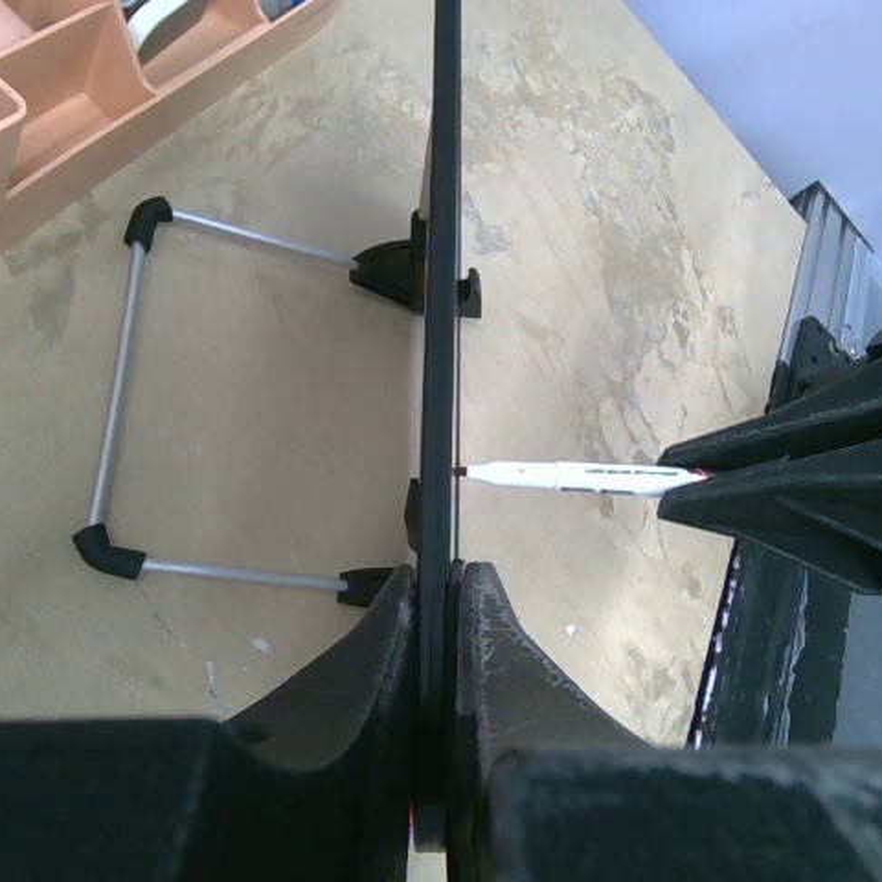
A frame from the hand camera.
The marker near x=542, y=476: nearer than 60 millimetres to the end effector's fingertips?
No.
